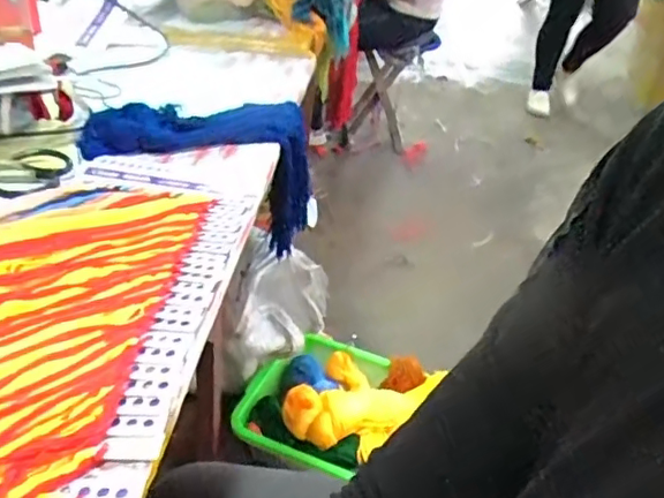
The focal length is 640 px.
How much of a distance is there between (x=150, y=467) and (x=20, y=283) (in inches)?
9.75

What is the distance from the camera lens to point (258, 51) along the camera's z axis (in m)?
1.449

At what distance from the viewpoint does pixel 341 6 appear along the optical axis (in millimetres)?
1886

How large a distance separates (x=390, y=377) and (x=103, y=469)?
93.4 cm

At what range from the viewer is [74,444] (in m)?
0.484

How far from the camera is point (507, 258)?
2.252 m

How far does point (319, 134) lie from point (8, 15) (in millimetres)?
1753

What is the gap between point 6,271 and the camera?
623 millimetres

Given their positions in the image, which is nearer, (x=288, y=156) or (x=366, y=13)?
(x=288, y=156)

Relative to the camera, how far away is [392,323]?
6.711ft

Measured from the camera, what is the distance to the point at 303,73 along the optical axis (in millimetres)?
1470

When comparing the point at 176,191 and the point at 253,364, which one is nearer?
the point at 176,191

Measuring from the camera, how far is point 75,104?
1009mm

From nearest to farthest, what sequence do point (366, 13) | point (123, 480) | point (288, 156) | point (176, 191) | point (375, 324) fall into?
1. point (123, 480)
2. point (176, 191)
3. point (288, 156)
4. point (375, 324)
5. point (366, 13)

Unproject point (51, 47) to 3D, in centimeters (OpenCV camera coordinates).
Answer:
(-55.8, -40.0, 127.3)

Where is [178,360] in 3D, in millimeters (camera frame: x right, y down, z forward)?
(-139, 101, 580)

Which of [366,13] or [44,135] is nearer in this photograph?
[44,135]

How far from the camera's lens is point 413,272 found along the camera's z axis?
7.020 feet

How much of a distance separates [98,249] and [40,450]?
0.854ft

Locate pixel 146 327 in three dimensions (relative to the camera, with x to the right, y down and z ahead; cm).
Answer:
(-17.7, 7.5, 61.2)

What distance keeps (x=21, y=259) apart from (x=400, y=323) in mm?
1526

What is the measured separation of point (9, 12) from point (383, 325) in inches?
53.21

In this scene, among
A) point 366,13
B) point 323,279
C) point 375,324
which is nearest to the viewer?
point 323,279
